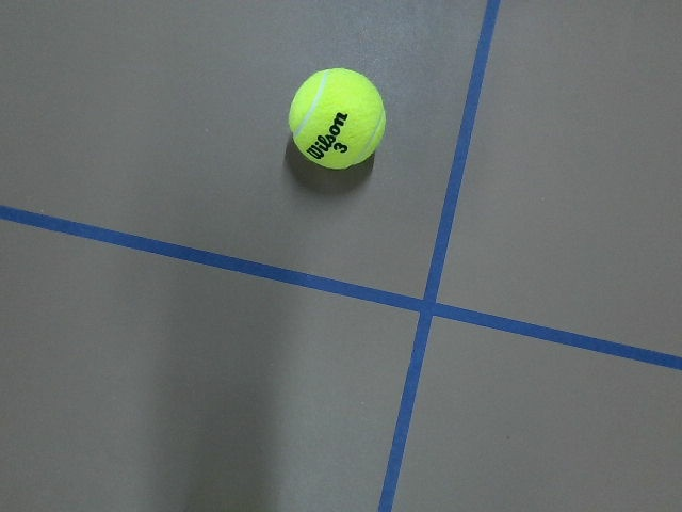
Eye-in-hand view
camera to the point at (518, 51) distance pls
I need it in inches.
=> Roughly 15.5in from the viewpoint.
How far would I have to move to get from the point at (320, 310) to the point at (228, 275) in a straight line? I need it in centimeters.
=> Somewhere around 7.5cm.
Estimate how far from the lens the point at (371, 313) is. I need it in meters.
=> 0.378m, roughly.
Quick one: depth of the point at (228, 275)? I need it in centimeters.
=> The point at (228, 275) sits about 37.6cm away.
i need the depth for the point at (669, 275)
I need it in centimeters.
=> Roughly 39.0cm from the viewpoint.
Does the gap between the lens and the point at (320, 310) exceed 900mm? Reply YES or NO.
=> NO
